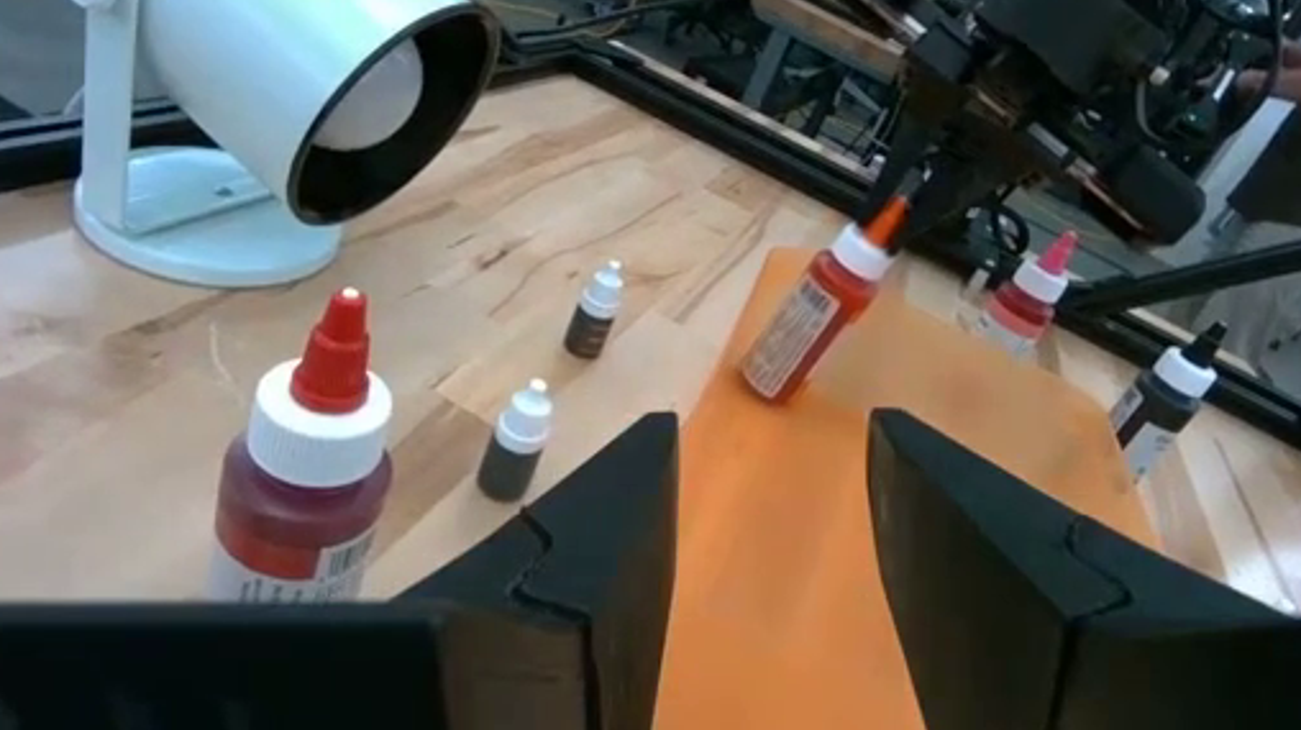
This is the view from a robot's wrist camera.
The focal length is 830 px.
Q: Plotting raw top-origin pixel (x, y) centers on a standard y-up chart, which point sits nearer the chart's top, the orange-tipped bottle at (x=838, y=285) or the cylinder at (x=321, y=47)?
A: the orange-tipped bottle
Q: In a re-render with exponential distance fog, which would show stronger contrast, the orange-tipped bottle at (x=838, y=285) or the red bottle at (x=308, y=464)?
A: the red bottle
Q: Which side of the red bottle at (x=308, y=464), right or left in the image, would need padding to protect it from a sideways knock against the orange-tipped bottle at (x=838, y=285)?
A: right
Q: Reading the objects left to right like words in a sentence, does the orange-tipped bottle at (x=838, y=285) come before or after the red bottle at (x=308, y=464)?
A: after
Q: If the picture were mirrored top-to-bottom, would the orange-tipped bottle at (x=838, y=285) then sit nearer the top edge than the red bottle at (x=308, y=464)?
A: no
Q: If the picture were flipped upside down, would the red bottle at (x=308, y=464) be above the cylinder at (x=321, y=47)?
A: yes
